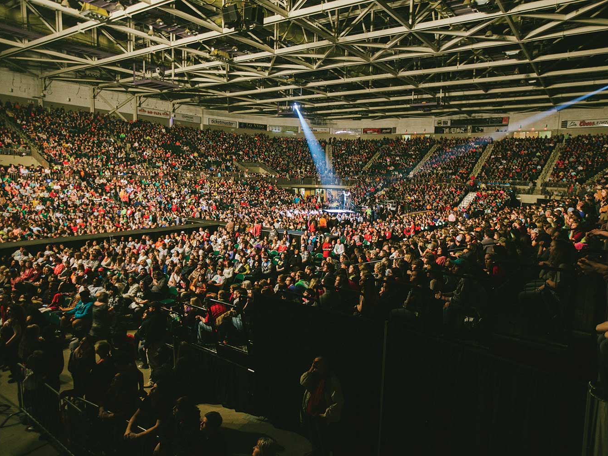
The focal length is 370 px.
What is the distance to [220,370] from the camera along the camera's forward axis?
5396mm

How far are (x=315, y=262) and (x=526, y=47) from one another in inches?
561

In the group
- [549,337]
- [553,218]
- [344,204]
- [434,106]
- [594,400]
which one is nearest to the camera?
[594,400]

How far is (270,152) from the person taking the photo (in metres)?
41.3

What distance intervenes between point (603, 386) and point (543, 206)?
17.8m

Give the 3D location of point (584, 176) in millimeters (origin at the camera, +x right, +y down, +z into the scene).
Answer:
(19910, -3678, 26057)

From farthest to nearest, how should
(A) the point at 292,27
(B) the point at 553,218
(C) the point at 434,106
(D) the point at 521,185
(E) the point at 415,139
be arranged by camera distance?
(E) the point at 415,139 → (D) the point at 521,185 → (C) the point at 434,106 → (A) the point at 292,27 → (B) the point at 553,218

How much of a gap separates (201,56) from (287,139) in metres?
23.6

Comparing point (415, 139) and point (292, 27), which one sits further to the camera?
point (415, 139)

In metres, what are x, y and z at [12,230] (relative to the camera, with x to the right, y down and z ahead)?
(-11.21, 0.10, 14.46)

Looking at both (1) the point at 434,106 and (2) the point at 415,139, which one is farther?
(2) the point at 415,139

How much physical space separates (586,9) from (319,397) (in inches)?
595

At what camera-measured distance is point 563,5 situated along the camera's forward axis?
1242 cm

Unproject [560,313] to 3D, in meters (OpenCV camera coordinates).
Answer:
(2.58, 0.86, 3.69)

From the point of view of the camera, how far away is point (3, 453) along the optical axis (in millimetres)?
4388

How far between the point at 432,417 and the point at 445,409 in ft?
0.58

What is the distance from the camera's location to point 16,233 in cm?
1403

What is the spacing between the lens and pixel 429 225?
52.3 ft

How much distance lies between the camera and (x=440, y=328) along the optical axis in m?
4.35

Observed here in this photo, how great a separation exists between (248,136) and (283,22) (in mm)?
27023

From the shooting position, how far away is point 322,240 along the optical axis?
44.2 ft

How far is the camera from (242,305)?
5.52m

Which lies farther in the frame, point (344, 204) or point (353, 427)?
point (344, 204)
